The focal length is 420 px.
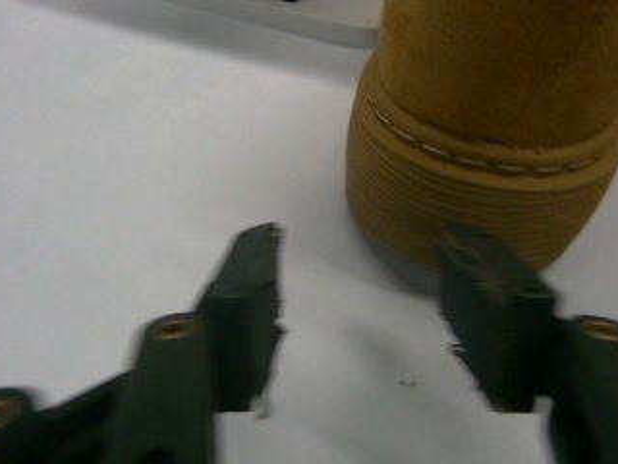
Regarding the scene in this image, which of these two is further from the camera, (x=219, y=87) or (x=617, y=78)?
(x=219, y=87)

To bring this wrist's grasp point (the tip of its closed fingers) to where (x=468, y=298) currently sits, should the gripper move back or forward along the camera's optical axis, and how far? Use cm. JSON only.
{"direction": "back", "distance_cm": 3.3}

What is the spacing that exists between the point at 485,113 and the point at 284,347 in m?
0.089

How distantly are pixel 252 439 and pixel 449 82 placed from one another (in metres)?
0.109

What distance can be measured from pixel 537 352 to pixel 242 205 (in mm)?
124

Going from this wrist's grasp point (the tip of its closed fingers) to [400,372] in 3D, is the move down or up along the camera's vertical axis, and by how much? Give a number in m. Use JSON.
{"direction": "down", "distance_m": 0.036}

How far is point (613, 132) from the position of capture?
11.0cm

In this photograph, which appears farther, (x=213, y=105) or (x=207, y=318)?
(x=213, y=105)

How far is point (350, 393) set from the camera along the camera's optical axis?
12.3cm

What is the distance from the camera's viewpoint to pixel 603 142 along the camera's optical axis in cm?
10.8

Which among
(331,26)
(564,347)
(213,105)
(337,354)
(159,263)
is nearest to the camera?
(564,347)

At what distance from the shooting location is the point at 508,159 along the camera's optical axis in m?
0.105

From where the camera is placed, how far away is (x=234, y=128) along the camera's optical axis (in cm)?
19.8

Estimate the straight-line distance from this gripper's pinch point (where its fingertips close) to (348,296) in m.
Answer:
0.034

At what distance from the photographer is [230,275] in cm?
7.9

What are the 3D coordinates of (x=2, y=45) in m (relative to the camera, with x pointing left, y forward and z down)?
(0.189, 0.265, -0.116)

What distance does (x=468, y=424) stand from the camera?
0.378 feet

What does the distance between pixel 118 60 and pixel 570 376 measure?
0.861 ft

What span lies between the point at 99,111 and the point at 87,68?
0.044 metres

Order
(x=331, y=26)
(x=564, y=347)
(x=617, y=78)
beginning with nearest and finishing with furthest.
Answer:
(x=564, y=347) → (x=617, y=78) → (x=331, y=26)

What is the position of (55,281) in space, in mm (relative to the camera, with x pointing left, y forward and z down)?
(92, 156, 18)

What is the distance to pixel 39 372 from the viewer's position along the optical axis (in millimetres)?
135

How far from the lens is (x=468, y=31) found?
0.093m

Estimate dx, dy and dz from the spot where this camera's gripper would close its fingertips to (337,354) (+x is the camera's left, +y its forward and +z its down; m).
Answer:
(0.004, 0.019, 0.032)

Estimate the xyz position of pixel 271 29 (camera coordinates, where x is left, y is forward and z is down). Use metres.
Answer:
(0.022, 0.250, -0.120)

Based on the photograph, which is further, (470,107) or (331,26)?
(331,26)

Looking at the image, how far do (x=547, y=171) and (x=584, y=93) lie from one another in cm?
2.0
